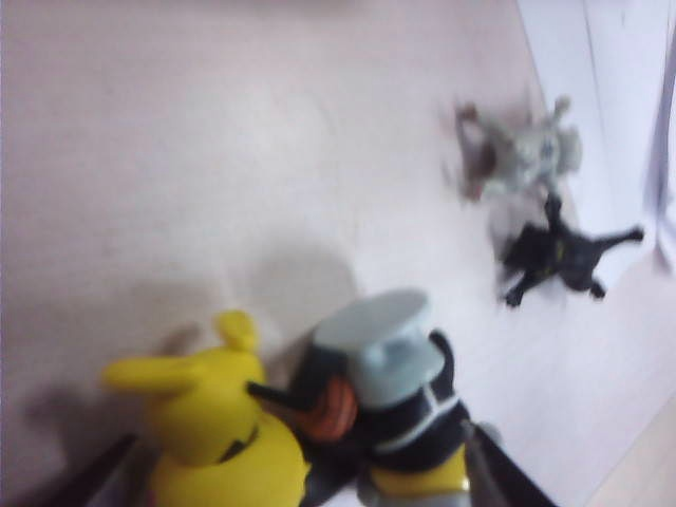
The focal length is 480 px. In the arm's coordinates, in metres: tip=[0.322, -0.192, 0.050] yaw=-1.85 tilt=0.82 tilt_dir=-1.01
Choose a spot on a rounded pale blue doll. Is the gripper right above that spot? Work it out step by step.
Rounded pale blue doll: pixel (386, 348)
Spot straight below the gripper: (298, 445)
Error right in the image ≈ 0.027 m
Error up in the image ≈ 0.017 m
Image right, in the arm's axes = (cos(yaw), sin(yaw)) = (cos(-1.85), sin(-1.85)) = (-0.276, -0.961)
Image up, in the arm's axes = (-sin(yaw), cos(yaw)) = (0.961, -0.276)
Move = error right · image right + error up · image up = 0.027 · (-0.276, -0.961) + 0.017 · (0.961, -0.276) = (0.009, -0.031) m
Target = tip + move = (0.322, -0.192) + (0.009, -0.031) = (0.331, -0.223) m
Length of the move = √(0.009² + (-0.031)²) = 0.032 m
Lined up (within 0.02 m)? 0.032 ≥ 0.02, so no
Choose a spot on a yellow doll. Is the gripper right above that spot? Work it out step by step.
Yellow doll: pixel (206, 413)
Spot straight below the gripper: (298, 445)
Error right in the image ≈ -0.019 m
Error up in the image ≈ 0.009 m
Image right, in the arm's axes = (cos(yaw), sin(yaw)) = (cos(-1.85), sin(-1.85)) = (-0.276, -0.961)
Image up, in the arm's axes = (-sin(yaw), cos(yaw)) = (0.961, -0.276)
Move = error right · image right + error up · image up = -0.019 · (-0.276, -0.961) + 0.009 · (0.961, -0.276) = (0.014, 0.016) m
Target = tip + move = (0.322, -0.192) + (0.014, 0.016) = (0.336, -0.176) m
Length of the move = √(0.014² + 0.016²) = 0.021 m
Lined up (within 0.02 m)? 0.021 ≥ 0.02, so no
